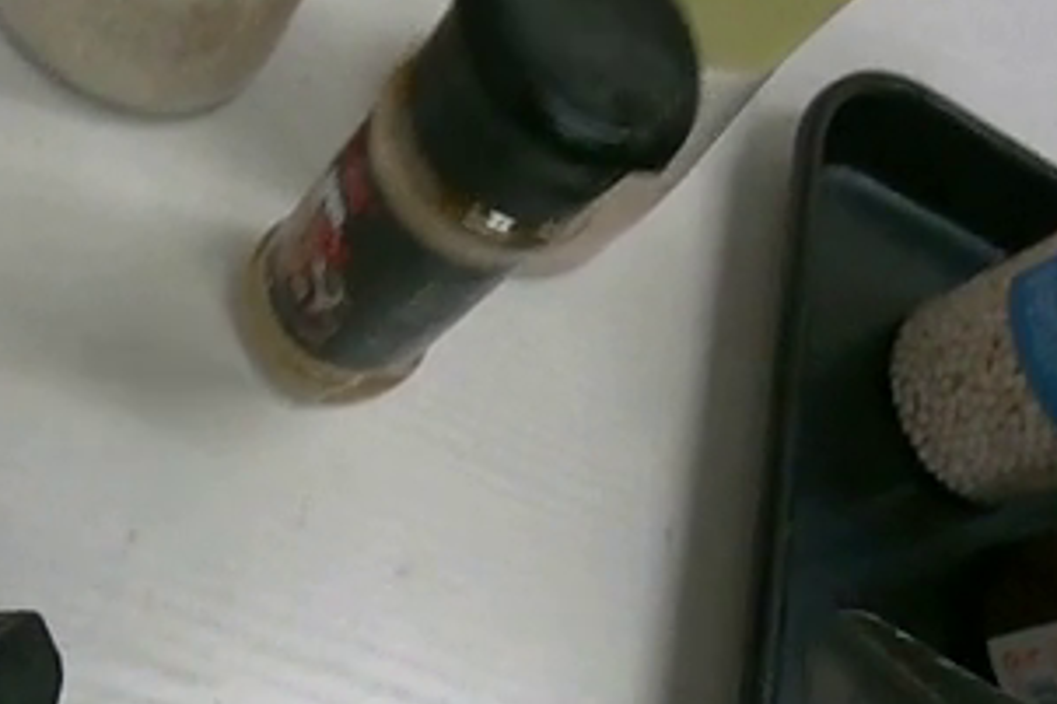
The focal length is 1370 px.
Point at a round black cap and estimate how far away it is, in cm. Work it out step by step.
Position in the image: (551, 89)
Edge pixels: (442, 18), (683, 138)
Span in the image = sqrt((683 - 442)**2 + (138 - 18)**2) = 269 px
Physical span ~ 3.9 cm
Depth = focal length * physical span / span in the image = 1370 * 3.9 / 269 = 19.9 cm
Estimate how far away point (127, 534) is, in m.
0.250
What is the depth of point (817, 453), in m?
0.338
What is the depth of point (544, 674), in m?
0.284
